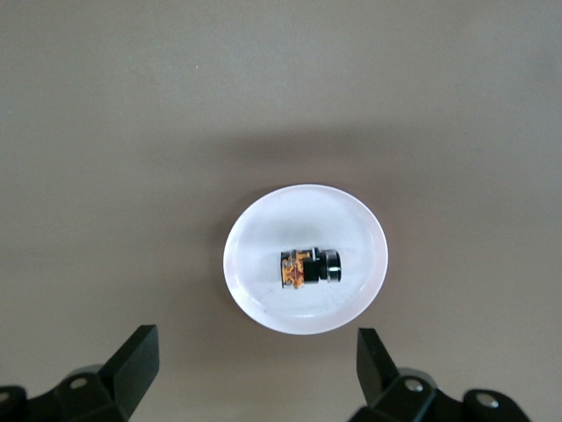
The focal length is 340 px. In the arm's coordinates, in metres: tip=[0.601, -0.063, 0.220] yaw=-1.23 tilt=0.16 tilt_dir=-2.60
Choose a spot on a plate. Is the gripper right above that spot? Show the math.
Plate: at (263, 229)
Going straight down, the gripper lands at: (264, 212)
Offset right in the picture ≈ -0.002 m
Offset up in the picture ≈ -0.021 m
Picture right, in the arm's axes = (cos(yaw), sin(yaw)) = (cos(-1.23), sin(-1.23)) = (0.334, -0.942)
Picture up, in the arm's axes = (-sin(yaw), cos(yaw)) = (0.942, 0.334)
Move = offset right · picture right + offset up · picture up = -0.002 · (0.334, -0.942) + (-0.021) · (0.942, 0.334) = (-0.020, -0.005) m
New position = tip + move = (0.601, -0.063) + (-0.020, -0.005) = (0.581, -0.068) m
Length of the move = √((-0.020)² + (-0.005)²) = 0.021 m
Lined up (within 0.02 m)? 0.021 ≥ 0.02, so no
